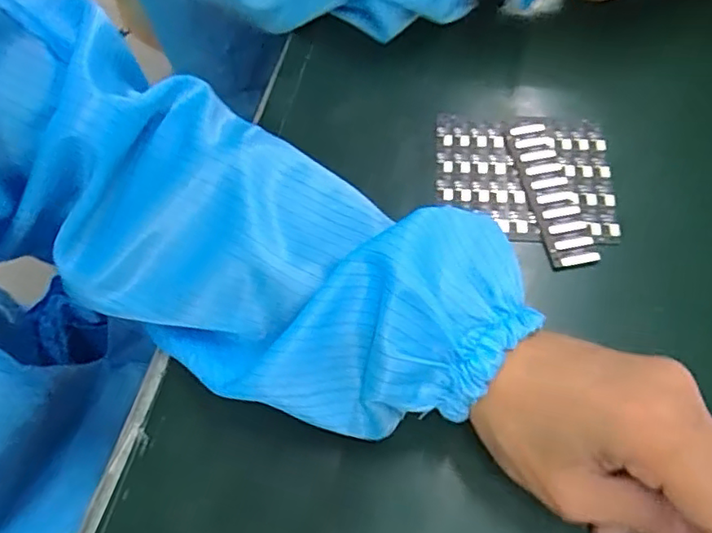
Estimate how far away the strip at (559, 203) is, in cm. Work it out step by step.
Endpoints: (524, 122), (578, 266)
Real size ~ 8.7 cm
Size in pixels = sqrt((578 - 524)**2 + (266 - 122)**2) = 154 px
Focal length ~ 600 px
Depth = focal length * real size / size in pixels = 600 * 8.7 / 154 = 33.9 cm
